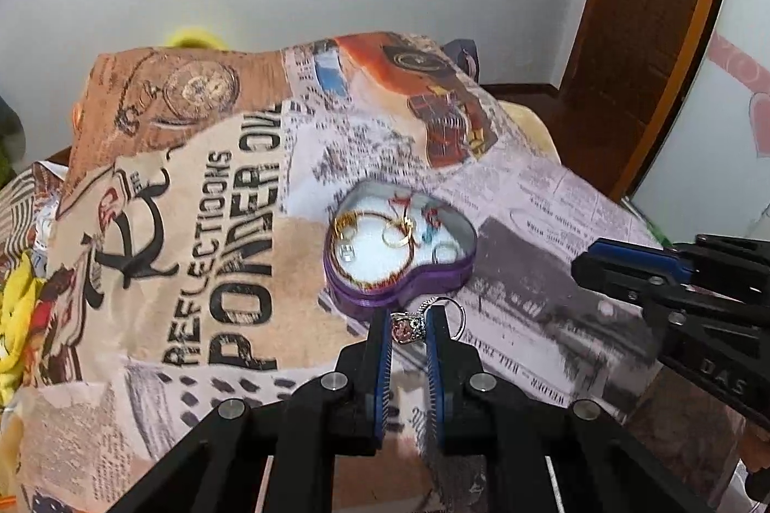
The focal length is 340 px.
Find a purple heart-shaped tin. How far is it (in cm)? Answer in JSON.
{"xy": [402, 246], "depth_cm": 22.3}
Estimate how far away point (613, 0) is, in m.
1.30
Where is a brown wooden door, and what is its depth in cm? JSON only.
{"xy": [645, 22], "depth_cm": 118.7}
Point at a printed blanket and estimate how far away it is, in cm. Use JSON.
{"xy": [201, 219], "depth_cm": 23.3}
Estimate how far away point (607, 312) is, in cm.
21.0
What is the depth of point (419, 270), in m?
0.20
